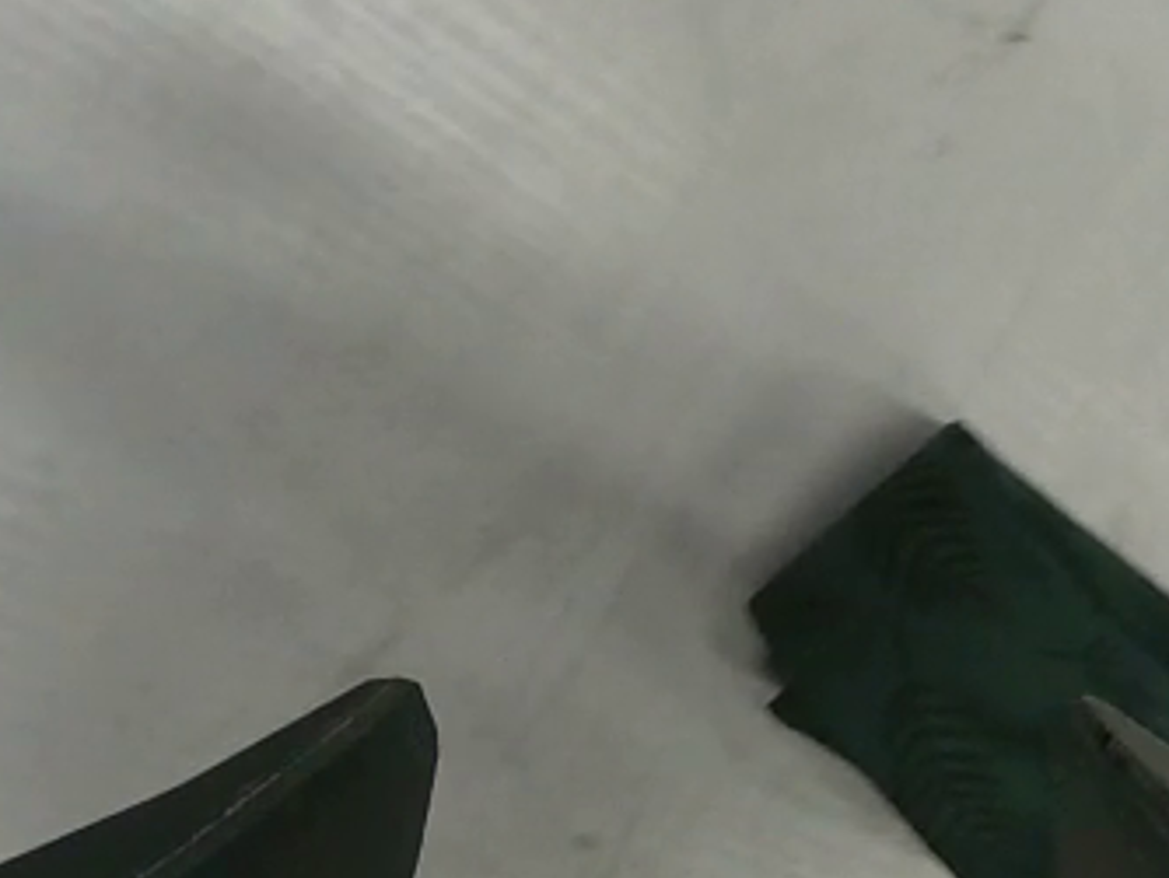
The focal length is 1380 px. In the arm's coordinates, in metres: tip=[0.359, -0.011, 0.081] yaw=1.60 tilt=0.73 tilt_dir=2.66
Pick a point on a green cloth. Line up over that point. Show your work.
Green cloth: at (939, 634)
Where the gripper would land: (572, 568)
Error right in the picture ≈ 0.059 m
Error up in the picture ≈ -0.015 m
Picture right, in the arm's axes = (cos(yaw), sin(yaw)) = (cos(1.60), sin(1.60)) = (-0.029, 1.000)
Picture up, in the arm's axes = (-sin(yaw), cos(yaw)) = (-1.000, -0.029)
Move = error right · picture right + error up · picture up = 0.059 · (-0.029, 1.000) + (-0.015) · (-1.000, -0.029) = (0.013, 0.059) m
Goal = tip + move = (0.359, -0.011) + (0.013, 0.059) = (0.372, 0.048) m
Length of the move = √(0.013² + 0.059²) = 0.060 m
Lined up before the move (within 0.02 m)? 0.060 ≥ 0.02, so no
